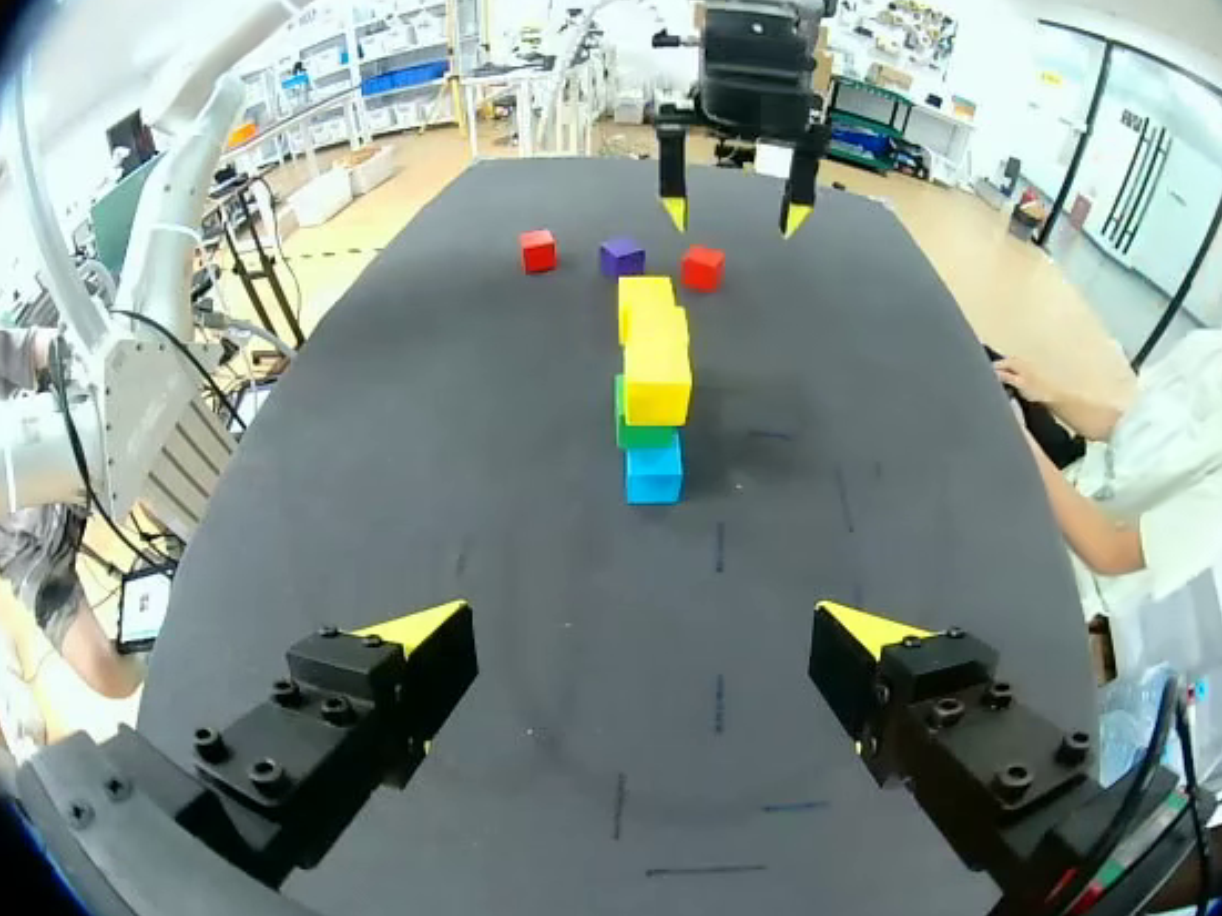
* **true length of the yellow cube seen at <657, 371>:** 1.7 inches
